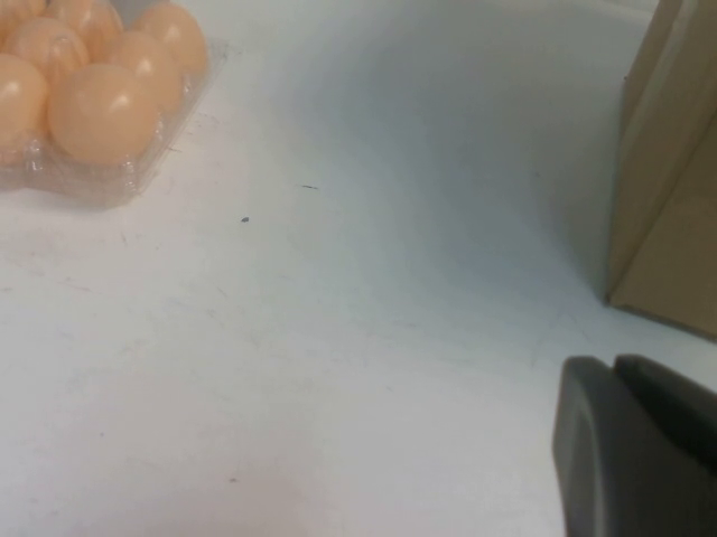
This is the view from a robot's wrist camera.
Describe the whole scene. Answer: A pale, slightly scuffed surface with a few dark specks fills most of the view. A clear carton of egg-shaped, peach-colored items sits at the top left, and part of a brown cardboard box stands at the right edge. A dark shape at the bottom right is probably part of the gripper.
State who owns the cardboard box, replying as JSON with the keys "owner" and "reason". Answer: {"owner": null, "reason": "The photo doesn't show who owns the box, so I can't tell."}
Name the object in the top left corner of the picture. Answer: It is a clear plastic carton holding what look like light brown eggs.
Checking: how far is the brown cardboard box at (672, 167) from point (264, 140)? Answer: around 209 millimeters
